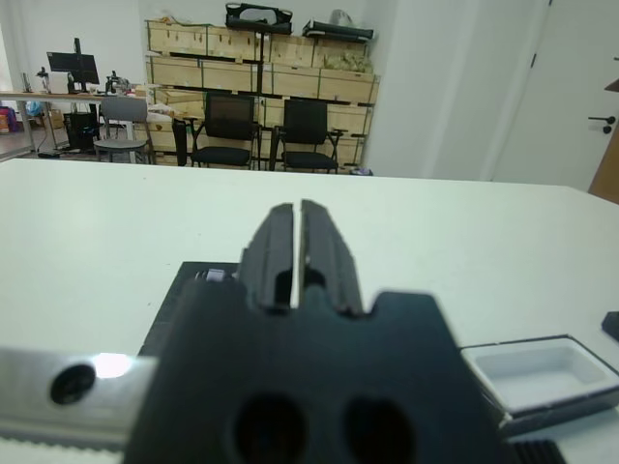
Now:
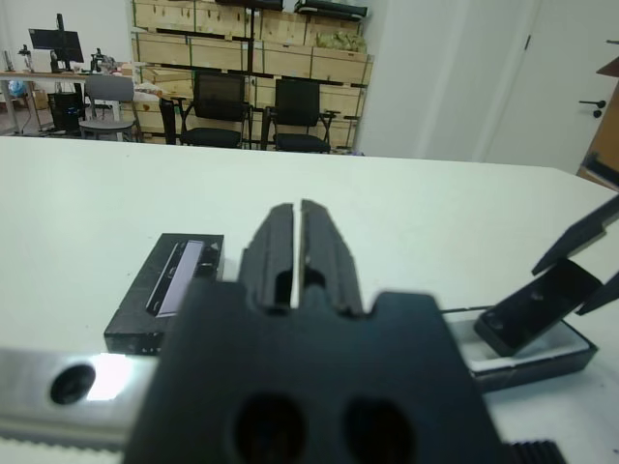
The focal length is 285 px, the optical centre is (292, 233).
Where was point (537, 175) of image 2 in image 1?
[551, 194]
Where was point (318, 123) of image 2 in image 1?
[326, 141]
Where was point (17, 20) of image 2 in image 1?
[36, 44]
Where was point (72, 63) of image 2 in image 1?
[88, 84]
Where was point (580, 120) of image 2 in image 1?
[590, 136]
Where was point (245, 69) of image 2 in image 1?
[254, 90]
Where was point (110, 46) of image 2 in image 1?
[125, 69]
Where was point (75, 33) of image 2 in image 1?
[92, 56]
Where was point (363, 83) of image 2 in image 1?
[369, 102]
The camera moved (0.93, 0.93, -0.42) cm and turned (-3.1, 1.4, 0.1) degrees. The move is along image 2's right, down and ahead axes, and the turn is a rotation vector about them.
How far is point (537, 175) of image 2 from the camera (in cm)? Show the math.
Match in image 1: (551, 194)
Lens distortion: small
Corrected for the turn = (551, 194) rotated by (3.1, -1.4, -0.1) degrees = (541, 179)
Disparity in x = 541 − 537 = 4 px, too small to triangulate
Estimated depth ≈ 71.7 cm
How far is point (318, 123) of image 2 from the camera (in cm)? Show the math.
Match in image 1: (326, 141)
Lens distortion: small
Corrected for the turn = (326, 141) rotated by (3.1, -1.4, -0.1) degrees = (319, 124)
Disparity in x = 319 − 318 = 1 px, too small to triangulate
Estimated depth ≈ 272.7 cm
